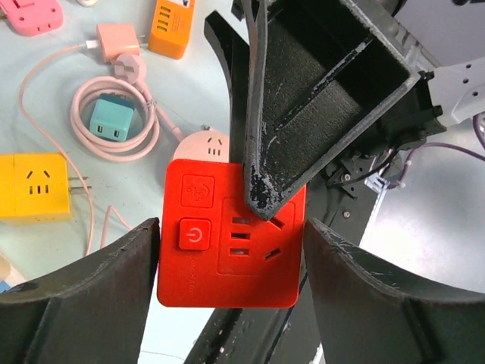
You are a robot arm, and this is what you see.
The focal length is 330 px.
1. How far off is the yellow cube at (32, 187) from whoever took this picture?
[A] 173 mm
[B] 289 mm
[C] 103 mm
B
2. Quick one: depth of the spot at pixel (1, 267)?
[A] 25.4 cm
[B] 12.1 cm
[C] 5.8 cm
A
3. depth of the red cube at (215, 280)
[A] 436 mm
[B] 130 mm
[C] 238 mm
B
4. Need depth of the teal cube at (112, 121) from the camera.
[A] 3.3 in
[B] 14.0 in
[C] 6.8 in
B
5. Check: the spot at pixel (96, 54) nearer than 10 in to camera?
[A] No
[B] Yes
A
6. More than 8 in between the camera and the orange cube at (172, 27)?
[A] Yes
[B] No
A
